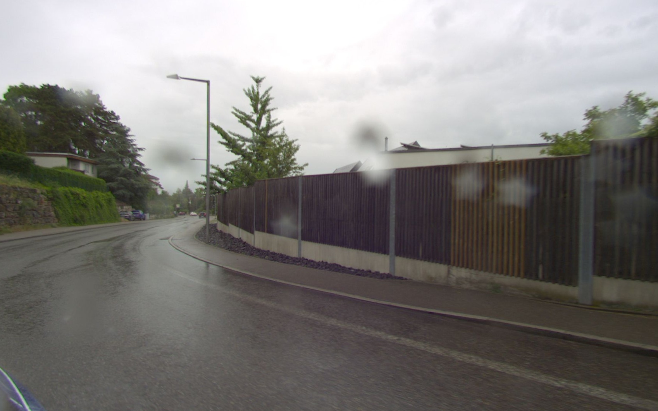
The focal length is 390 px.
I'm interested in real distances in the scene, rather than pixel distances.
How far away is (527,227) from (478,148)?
11295 mm

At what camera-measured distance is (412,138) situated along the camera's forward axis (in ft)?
60.0

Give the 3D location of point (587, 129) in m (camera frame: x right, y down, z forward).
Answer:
(5.31, -1.52, 7.98)

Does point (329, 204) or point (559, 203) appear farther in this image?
point (329, 204)

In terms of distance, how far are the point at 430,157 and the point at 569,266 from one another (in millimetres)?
12470

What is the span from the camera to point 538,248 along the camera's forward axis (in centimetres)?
642

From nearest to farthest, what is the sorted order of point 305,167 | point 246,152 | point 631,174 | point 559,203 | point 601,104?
1. point 631,174
2. point 559,203
3. point 601,104
4. point 305,167
5. point 246,152

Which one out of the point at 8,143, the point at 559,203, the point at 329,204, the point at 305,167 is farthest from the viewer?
the point at 8,143

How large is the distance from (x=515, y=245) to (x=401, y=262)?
2647mm

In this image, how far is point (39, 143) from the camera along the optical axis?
60633 millimetres

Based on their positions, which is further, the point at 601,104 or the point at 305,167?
the point at 305,167

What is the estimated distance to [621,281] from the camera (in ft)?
18.4

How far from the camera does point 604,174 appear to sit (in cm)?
574

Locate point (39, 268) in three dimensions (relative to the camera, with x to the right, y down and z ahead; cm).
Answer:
(-874, 185, 1162)

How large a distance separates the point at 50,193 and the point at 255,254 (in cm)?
2857

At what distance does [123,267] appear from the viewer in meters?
11.9

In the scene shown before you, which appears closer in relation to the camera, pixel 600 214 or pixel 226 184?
pixel 600 214

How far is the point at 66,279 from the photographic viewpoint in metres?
9.48

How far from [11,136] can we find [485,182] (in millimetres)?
58214

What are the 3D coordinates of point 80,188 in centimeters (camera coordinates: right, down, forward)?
(-2813, -188, 4341)

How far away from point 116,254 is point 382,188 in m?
12.4

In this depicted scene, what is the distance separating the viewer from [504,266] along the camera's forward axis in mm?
6870

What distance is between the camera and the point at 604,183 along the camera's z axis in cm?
574
